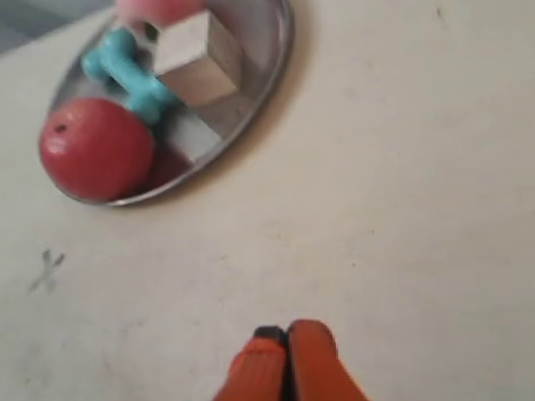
(1) With the gripper opened to 2 in, will the cube at (196,51) fit between the fingers?
Solution: no
(2) How far into the scene is the cube at (196,51), counting from the camera?
Solution: about 17.0 in
